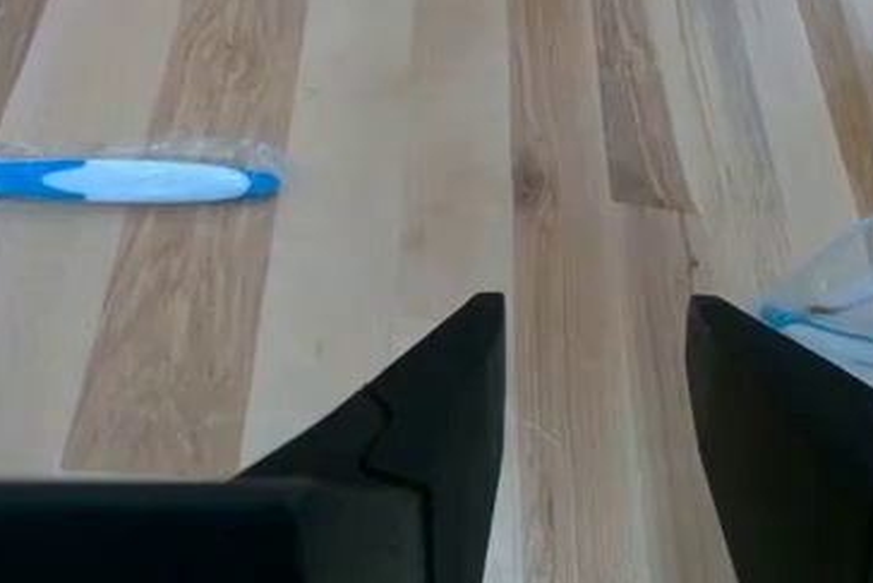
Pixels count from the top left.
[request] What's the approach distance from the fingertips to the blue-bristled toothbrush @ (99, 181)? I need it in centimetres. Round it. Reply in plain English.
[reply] For the fingertips to be even with the blue-bristled toothbrush @ (99, 181), the arm must advance 13 centimetres.
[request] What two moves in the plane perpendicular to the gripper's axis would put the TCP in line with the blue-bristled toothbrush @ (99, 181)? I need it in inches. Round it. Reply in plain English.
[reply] The alignment correction needed for the blue-bristled toothbrush @ (99, 181) in the gripper's own frame is 6 inches left and 1 inch down.
